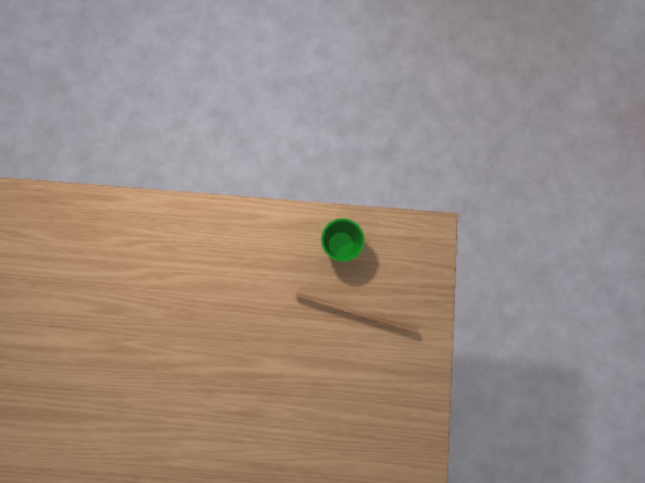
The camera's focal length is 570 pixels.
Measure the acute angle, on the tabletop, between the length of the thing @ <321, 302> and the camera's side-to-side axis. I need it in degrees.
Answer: 17°
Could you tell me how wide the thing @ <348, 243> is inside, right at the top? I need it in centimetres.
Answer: 7.1 cm
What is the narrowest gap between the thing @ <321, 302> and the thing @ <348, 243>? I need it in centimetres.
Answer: 7.7 cm
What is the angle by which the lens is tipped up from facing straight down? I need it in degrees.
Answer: 9°
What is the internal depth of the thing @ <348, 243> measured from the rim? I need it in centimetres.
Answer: 5.6 cm
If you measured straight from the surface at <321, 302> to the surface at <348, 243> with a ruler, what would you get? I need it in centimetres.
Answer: 12.6 cm
